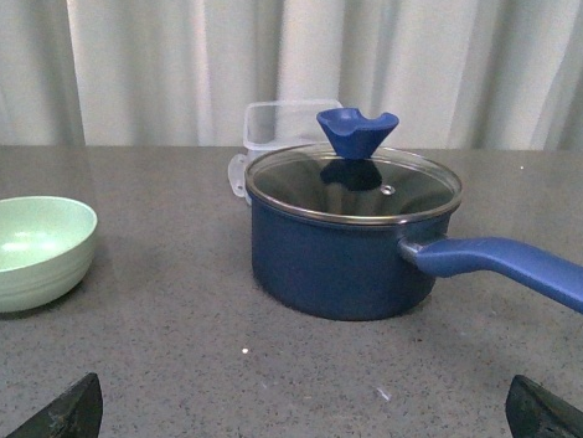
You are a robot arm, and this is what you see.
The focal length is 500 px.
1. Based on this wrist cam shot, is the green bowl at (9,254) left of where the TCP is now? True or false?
True
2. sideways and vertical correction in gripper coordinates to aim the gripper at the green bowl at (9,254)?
22.9 cm to the left, 13.5 cm down
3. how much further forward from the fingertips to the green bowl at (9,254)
Approximately 31.5 cm
